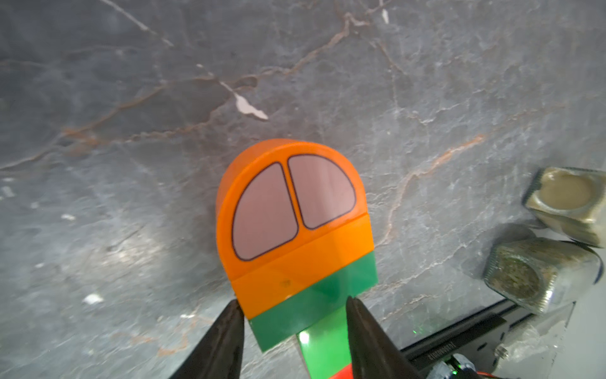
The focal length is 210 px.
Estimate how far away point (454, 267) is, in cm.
18.8
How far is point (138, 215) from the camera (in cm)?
9.1
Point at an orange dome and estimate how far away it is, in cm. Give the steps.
Position in the image: (292, 203)
Edge pixels: (218, 251), (357, 173)
Span in pixels = √((357 − 218)² + (251 − 173)²) = 159 px
Physical span ≈ 6.0 cm
Distance from the camera = focal length × physical span ÷ span in pixels = 210 × 6.0 ÷ 159 = 7.9 cm
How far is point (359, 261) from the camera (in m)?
0.096
